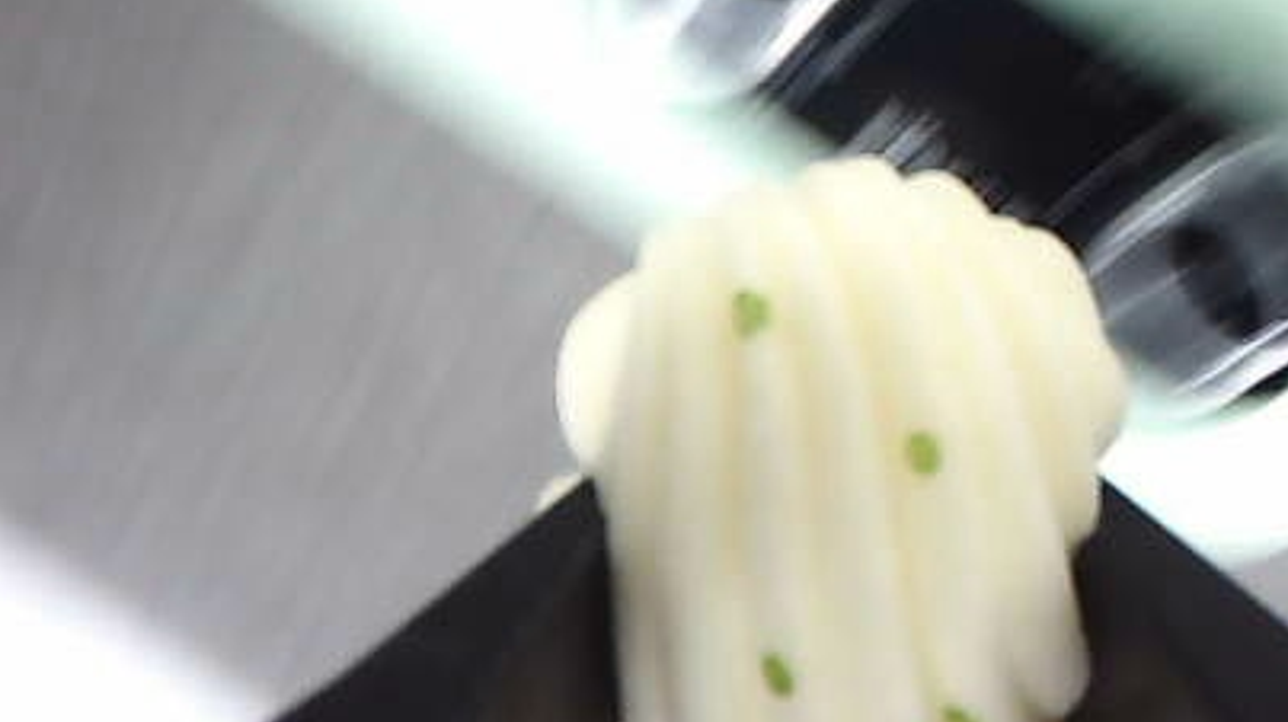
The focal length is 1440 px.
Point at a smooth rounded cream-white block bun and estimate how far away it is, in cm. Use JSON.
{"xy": [842, 407], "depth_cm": 10.5}
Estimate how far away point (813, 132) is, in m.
0.224
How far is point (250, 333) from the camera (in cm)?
29.3
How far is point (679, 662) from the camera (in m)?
0.102
